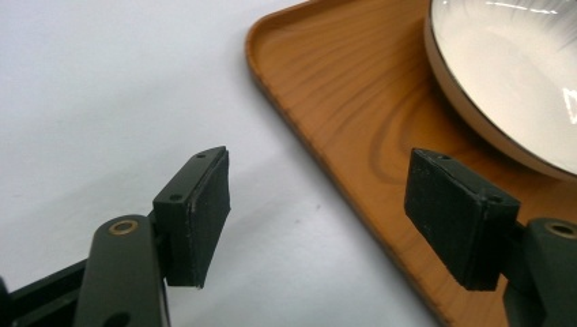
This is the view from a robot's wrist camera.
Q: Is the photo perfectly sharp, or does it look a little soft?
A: It looks a little soft and grainy.
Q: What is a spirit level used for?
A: It is used to check whether a surface is level or upright.
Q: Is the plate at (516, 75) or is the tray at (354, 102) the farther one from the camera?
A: plate
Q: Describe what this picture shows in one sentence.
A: The black jaws of a gripper are held open above the edge of a brown wooden tray that has a round, pale dish on it.
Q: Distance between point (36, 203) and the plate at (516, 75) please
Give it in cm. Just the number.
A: 32.6
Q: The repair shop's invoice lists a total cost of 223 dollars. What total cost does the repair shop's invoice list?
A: 223 dollars
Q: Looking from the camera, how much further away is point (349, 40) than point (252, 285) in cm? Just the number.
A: 7.2
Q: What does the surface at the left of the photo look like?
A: It is a plain, whitish flat surface.
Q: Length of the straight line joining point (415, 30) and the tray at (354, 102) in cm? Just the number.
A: 9.7
